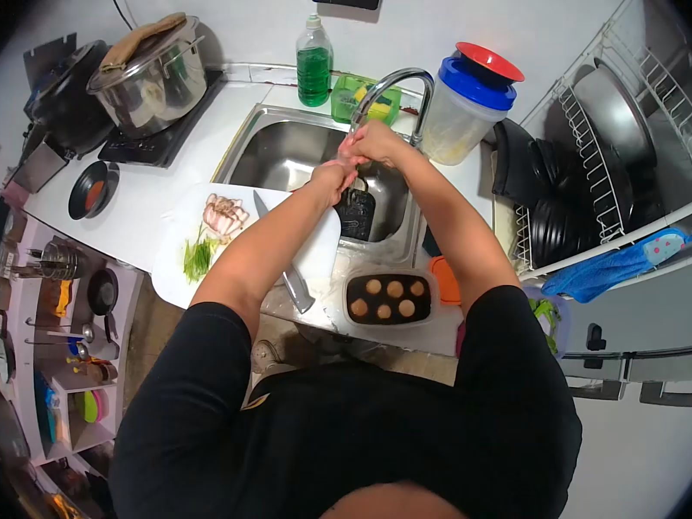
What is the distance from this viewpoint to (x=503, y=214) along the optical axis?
0.562m

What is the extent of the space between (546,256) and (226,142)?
0.755 m

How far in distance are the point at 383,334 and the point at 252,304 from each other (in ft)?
0.840

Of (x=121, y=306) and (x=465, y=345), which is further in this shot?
(x=121, y=306)

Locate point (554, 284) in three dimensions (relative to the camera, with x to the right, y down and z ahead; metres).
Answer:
(0.390, 0.046, 0.383)

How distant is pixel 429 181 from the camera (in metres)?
0.343

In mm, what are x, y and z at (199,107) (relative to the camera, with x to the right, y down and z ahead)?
(-394, -409, 545)

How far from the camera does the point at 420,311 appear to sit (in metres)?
0.451

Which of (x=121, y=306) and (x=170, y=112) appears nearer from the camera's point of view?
(x=170, y=112)

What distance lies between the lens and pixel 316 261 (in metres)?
0.498

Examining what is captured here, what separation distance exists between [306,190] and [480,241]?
259mm

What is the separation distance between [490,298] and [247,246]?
0.296 metres

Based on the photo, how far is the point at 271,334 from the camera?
4.228ft

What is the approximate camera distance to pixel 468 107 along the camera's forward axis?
16.23 inches

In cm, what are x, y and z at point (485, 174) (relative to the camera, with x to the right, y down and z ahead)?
(35.7, -21.9, 59.0)

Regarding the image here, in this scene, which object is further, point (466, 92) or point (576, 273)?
point (466, 92)

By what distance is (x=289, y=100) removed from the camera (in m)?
0.612

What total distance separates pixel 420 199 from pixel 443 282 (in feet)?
0.636

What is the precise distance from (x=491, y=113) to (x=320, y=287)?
48.8 cm

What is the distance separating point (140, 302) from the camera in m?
1.235

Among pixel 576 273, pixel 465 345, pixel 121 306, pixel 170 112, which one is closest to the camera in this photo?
pixel 465 345

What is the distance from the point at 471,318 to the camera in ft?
0.949

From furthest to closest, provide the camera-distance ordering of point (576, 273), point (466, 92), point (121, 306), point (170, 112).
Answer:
point (121, 306) > point (170, 112) > point (466, 92) > point (576, 273)
